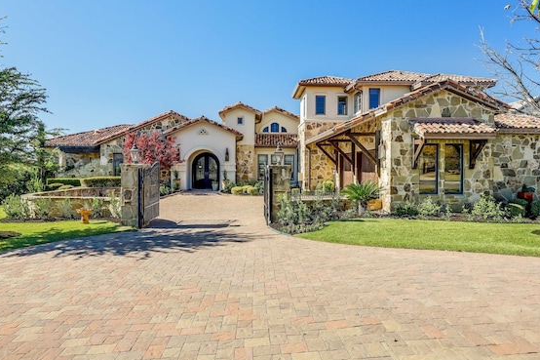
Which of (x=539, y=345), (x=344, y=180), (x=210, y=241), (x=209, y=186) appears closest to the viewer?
(x=539, y=345)

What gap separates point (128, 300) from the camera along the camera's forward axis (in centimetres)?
489

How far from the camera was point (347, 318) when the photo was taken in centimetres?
418

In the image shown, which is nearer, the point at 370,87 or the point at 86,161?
the point at 370,87

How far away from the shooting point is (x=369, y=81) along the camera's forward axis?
18.9 metres

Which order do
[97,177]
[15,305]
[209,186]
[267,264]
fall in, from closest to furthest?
[15,305]
[267,264]
[97,177]
[209,186]

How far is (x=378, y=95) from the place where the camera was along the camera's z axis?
19186 mm

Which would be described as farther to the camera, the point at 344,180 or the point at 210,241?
the point at 344,180

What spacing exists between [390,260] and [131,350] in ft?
16.9

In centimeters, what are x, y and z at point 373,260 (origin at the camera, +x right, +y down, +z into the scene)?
(216, 167, 679)

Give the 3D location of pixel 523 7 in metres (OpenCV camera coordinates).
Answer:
(6.18, -4.21, 7.77)

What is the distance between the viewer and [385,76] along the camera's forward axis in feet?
64.8

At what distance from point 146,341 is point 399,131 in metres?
11.4

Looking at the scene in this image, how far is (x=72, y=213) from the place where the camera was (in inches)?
514

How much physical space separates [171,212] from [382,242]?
32.9 feet

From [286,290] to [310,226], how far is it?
5286 millimetres

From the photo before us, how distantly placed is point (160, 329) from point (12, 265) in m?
4.88

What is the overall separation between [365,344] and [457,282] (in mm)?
2776

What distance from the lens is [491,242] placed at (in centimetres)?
828

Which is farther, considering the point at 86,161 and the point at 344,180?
the point at 86,161

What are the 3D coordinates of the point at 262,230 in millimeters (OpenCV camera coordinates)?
(-236, 1632, 10553)

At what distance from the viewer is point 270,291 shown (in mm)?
5192

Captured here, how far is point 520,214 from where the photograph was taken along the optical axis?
11865mm
